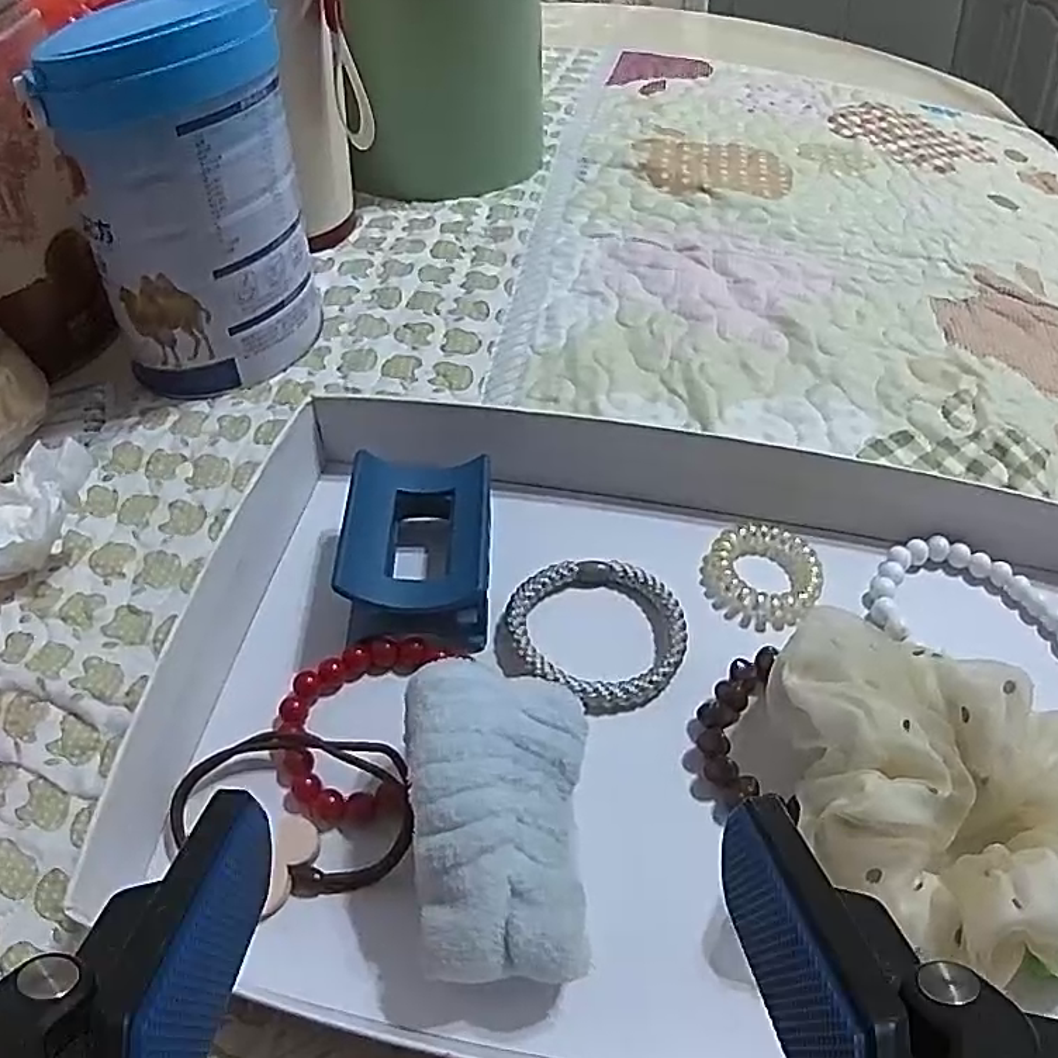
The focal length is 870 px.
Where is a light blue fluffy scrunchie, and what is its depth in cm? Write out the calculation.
Position in the image: (491, 742)
Endpoints: (495, 666), (498, 977)
Size in the image = √((498 − 495)² + (977 − 666)²) = 311 px
Actual size ≈ 8.1 cm
Distance from the camera = focal length × actual size / size in the image = 870 × 8.1 / 311 = 22.7 cm
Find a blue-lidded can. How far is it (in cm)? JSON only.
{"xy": [155, 94], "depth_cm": 26.4}
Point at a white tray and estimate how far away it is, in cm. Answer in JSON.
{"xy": [663, 1015], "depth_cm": 21.1}
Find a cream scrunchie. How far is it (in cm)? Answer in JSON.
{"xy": [961, 805], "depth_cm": 20.8}
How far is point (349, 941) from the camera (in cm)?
22.8
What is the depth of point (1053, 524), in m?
0.281
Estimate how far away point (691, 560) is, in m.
0.304
